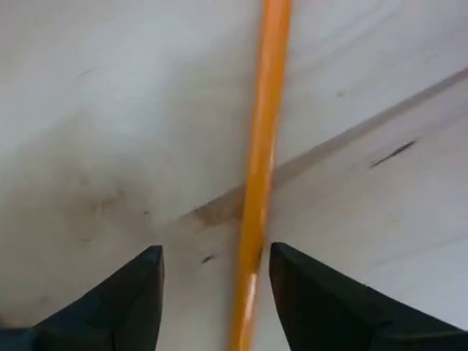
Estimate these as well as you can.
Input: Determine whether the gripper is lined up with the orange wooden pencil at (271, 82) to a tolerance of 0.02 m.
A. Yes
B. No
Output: B
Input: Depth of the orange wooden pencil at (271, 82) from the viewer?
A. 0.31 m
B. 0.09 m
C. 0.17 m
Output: B
